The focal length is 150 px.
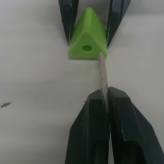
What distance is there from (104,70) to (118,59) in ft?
0.078

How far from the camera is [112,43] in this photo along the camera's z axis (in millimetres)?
137

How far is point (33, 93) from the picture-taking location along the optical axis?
0.389ft

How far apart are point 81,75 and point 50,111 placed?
0.036m

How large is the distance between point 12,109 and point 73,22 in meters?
0.084

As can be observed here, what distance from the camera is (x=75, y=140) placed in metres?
0.063

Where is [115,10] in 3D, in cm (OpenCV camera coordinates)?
(2.6, -5.7, 12.0)

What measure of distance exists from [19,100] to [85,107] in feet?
0.209

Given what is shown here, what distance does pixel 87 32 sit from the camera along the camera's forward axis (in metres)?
0.107

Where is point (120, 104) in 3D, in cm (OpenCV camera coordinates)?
(1.8, 1.0, 7.1)

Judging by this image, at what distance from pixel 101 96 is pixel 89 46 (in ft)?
0.177

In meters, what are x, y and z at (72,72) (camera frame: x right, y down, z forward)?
(-0.007, -0.008, 0.125)

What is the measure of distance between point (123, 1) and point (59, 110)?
0.098 meters

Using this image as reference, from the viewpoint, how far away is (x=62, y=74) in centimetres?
12.4

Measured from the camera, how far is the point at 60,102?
11.3 cm

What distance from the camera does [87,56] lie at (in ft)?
0.406

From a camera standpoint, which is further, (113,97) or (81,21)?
(81,21)

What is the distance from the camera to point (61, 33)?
0.145 m

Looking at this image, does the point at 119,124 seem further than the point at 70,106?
No

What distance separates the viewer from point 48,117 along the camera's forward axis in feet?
0.357
